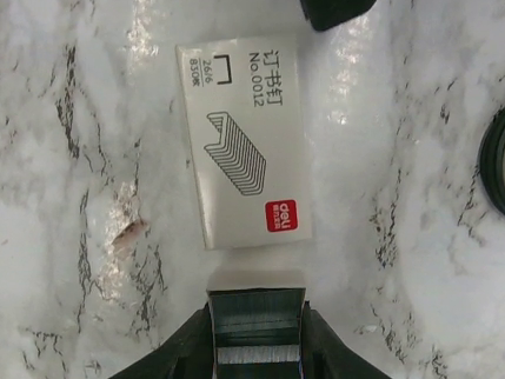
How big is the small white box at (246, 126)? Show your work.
Actual size ~ 5.3 cm
Edge pixels: (235, 39), (261, 243)
Size in the image = sqrt((261 - 235)**2 + (243 - 39)**2) = 206 px
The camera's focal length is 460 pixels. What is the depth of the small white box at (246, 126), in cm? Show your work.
Distance from the camera = focal length * actual size / size in the image = 460 * 5.3 / 206 = 11.8 cm
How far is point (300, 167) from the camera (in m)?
0.124
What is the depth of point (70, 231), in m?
0.144
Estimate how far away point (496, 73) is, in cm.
13.2
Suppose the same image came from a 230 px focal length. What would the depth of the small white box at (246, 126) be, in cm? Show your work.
Distance from the camera = focal length * actual size / size in the image = 230 * 5.3 / 206 = 5.9 cm
